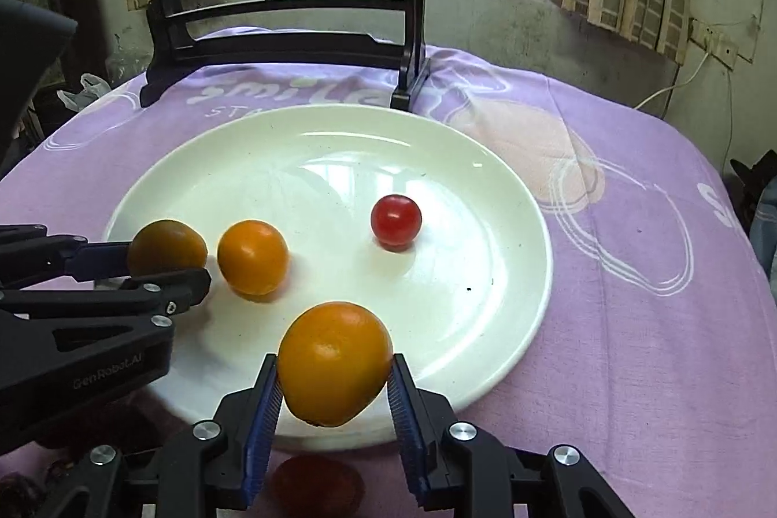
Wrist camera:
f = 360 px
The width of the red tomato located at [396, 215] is 0.028 meters.
